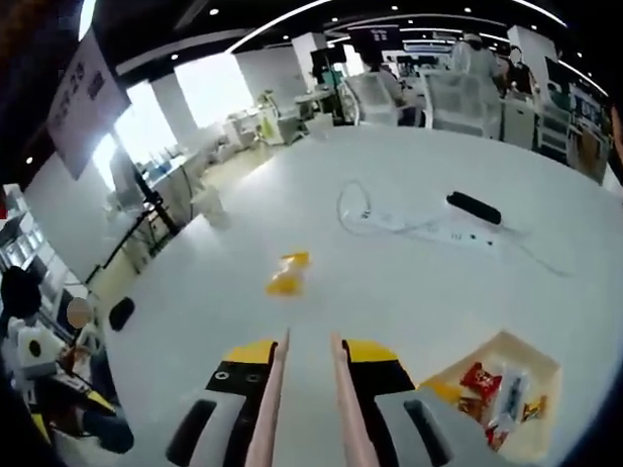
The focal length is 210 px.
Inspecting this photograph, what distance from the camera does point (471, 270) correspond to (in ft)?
0.793

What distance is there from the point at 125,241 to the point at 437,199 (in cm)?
84.6

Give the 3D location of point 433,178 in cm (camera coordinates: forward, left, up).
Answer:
(42.6, -28.0, 12.9)

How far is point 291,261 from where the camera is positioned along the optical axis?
319 millimetres

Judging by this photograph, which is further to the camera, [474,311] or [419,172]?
[419,172]

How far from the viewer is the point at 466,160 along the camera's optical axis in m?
0.455

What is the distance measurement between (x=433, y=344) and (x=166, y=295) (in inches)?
19.16

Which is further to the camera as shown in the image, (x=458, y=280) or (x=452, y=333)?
(x=458, y=280)

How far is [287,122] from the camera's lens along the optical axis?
10.844 feet

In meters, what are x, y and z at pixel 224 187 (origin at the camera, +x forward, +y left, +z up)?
(2.843, 1.232, 0.662)

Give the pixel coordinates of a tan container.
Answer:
(517, 353)

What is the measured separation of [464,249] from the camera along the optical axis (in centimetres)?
27.0

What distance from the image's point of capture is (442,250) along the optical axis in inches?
11.16

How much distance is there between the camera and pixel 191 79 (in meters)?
3.163

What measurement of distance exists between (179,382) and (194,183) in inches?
86.30

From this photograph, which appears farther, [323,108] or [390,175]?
[323,108]

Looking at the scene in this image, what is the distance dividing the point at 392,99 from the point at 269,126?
258.4 centimetres

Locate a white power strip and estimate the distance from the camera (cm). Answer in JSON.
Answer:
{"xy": [440, 231], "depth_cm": 31.0}

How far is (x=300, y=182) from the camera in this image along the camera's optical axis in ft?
1.842

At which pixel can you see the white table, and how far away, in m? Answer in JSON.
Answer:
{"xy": [408, 284], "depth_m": 0.261}
